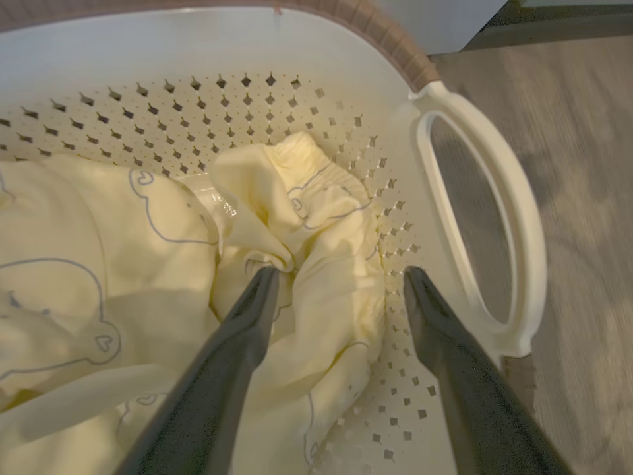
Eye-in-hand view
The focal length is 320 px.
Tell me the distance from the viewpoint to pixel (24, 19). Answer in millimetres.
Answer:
117 millimetres
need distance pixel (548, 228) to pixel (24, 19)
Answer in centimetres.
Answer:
45.1 centimetres
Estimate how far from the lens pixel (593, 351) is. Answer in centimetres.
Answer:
34.5 centimetres
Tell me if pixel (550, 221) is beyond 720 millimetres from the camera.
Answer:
no
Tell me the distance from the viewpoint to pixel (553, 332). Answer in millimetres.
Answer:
333 millimetres
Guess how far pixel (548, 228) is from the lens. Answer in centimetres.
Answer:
35.3 centimetres
